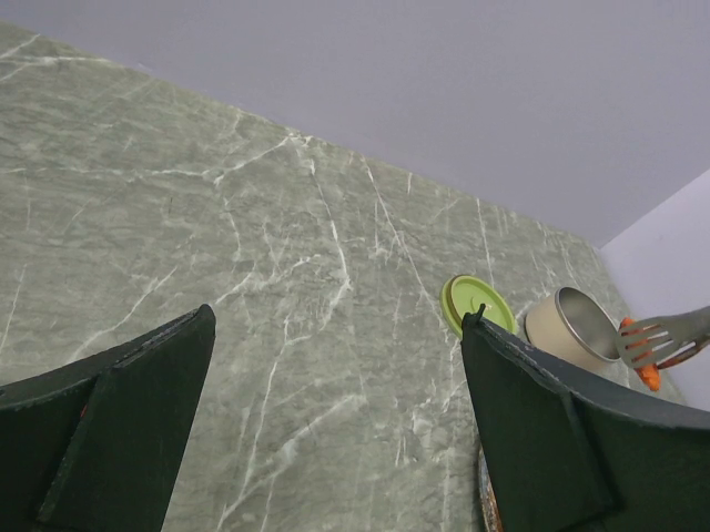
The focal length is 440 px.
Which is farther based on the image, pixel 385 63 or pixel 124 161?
pixel 385 63

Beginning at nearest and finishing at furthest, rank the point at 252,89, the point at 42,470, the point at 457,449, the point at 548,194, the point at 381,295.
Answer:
1. the point at 42,470
2. the point at 457,449
3. the point at 381,295
4. the point at 252,89
5. the point at 548,194

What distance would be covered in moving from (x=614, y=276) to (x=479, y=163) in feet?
1.433

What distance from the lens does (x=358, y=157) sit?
65.6 centimetres

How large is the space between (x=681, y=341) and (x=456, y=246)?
11.59 inches

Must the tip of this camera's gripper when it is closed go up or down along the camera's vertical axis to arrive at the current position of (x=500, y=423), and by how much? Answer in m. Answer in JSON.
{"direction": "down", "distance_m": 0.021}

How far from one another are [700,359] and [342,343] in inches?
27.66

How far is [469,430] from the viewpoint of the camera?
1.445ft

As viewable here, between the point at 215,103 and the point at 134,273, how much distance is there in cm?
29.4

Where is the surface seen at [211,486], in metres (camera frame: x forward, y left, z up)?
(0.296, 0.098, -0.149)

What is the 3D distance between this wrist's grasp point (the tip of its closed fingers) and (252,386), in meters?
0.233

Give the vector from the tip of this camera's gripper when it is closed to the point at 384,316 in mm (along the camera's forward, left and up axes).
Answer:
(329, -40, -35)

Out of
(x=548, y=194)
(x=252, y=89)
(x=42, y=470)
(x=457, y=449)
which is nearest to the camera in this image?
(x=42, y=470)

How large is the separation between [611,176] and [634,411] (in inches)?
33.98

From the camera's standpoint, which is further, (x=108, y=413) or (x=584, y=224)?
(x=584, y=224)

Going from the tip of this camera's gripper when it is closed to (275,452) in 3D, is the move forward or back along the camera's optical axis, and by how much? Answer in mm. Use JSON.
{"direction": "forward", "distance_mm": 182}

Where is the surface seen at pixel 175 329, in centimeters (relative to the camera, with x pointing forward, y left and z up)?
(12.2, 5.0, -1.7)

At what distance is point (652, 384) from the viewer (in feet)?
1.416

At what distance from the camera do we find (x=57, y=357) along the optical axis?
296mm

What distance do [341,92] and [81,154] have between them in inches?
13.03

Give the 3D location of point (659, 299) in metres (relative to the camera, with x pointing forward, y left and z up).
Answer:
(0.828, -0.590, -0.060)

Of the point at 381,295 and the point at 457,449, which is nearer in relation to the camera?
the point at 457,449

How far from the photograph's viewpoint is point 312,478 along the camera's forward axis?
33.3 cm

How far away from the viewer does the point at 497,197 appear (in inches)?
31.20

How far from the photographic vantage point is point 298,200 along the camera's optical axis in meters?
0.525

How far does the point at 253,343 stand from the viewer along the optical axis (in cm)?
37.9

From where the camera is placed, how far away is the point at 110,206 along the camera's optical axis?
0.388 meters
